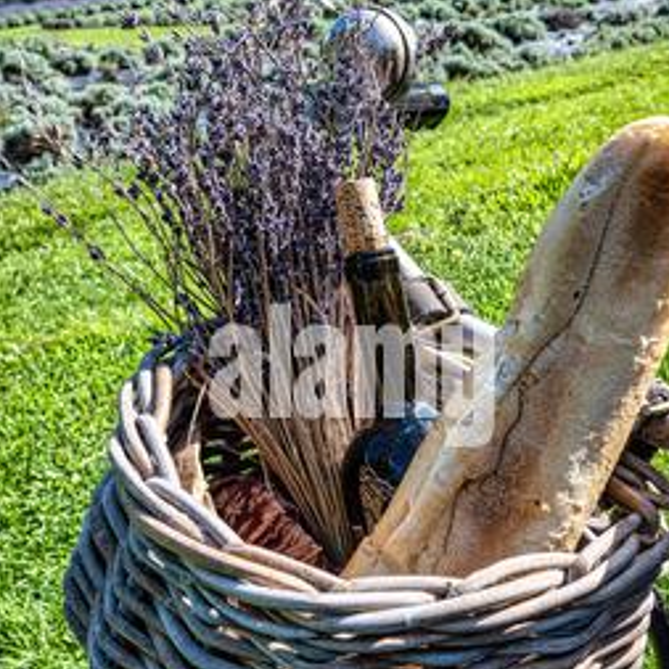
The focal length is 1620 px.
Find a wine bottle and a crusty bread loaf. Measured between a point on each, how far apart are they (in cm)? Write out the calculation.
Wine bottle: pixel (382, 382), depth ≈ 104.7 cm
Crusty bread loaf: pixel (564, 363), depth ≈ 86.1 cm
Gap in the image plane ≈ 9.4 cm
Depth gap = 104.7 − 86.1 = 18.6 cm
Total distance = √(gap in the image plane² + depth gap²) = √(9.4² + 18.6²) = 20.8 cm
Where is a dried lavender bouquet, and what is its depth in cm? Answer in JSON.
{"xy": [263, 202], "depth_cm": 99.4}
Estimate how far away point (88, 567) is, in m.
0.922
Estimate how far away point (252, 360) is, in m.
1.018
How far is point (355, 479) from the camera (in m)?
1.042
